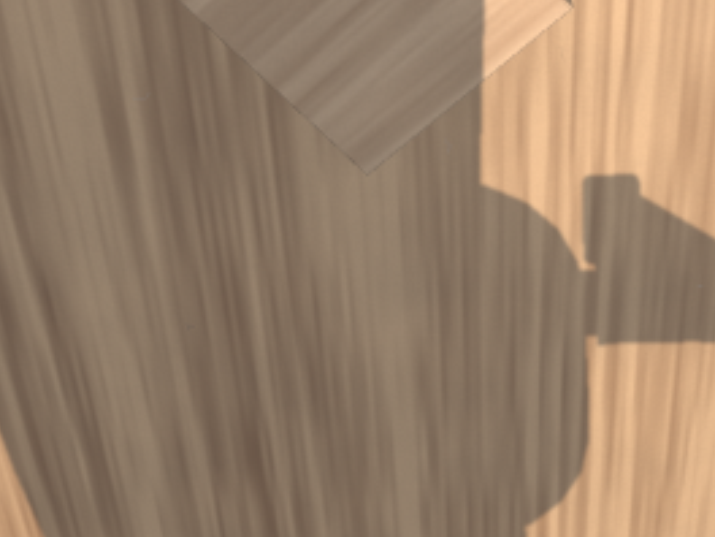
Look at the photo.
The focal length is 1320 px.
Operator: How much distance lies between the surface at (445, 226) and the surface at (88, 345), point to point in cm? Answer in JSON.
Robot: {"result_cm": 10}
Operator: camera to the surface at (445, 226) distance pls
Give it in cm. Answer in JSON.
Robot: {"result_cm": 32}
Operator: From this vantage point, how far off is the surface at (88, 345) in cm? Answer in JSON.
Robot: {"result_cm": 35}
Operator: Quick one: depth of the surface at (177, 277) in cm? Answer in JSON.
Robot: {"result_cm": 34}
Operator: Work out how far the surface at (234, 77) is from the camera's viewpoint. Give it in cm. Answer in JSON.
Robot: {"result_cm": 31}
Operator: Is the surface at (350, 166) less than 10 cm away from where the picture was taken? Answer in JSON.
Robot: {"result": false}
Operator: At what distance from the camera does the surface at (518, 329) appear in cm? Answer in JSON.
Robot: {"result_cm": 34}
